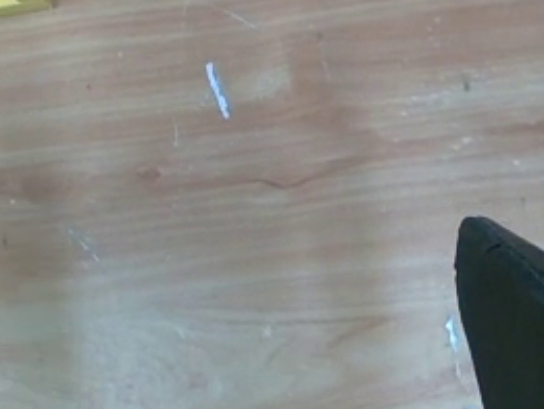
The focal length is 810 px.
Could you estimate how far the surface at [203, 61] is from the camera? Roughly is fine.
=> 14 in
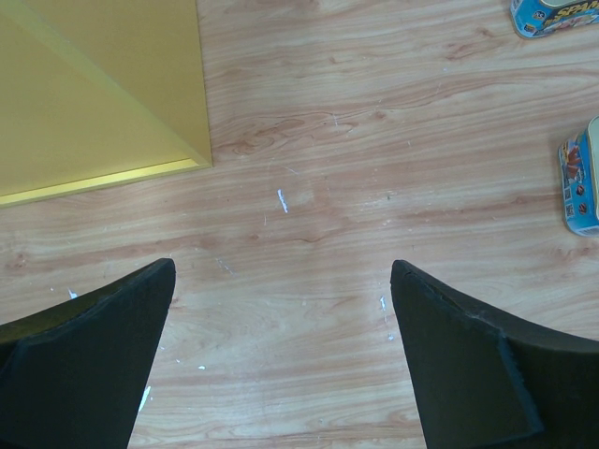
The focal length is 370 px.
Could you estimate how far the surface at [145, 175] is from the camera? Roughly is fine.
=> 15 in
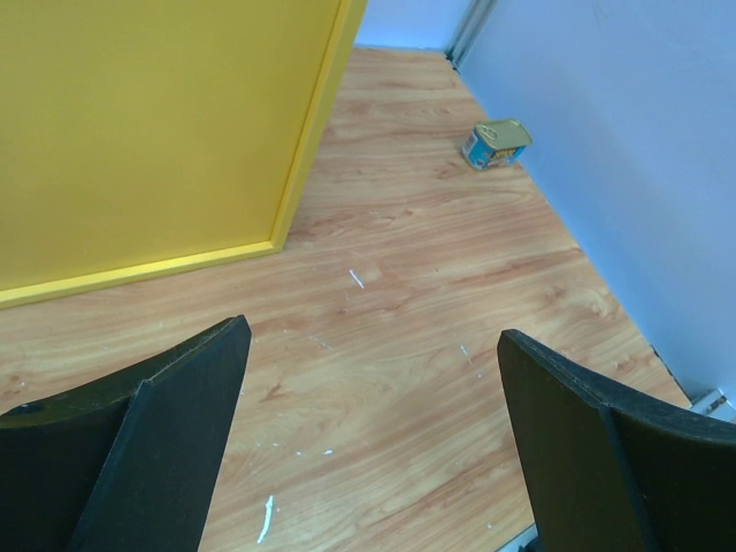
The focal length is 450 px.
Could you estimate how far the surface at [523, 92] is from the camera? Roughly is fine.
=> 31 in
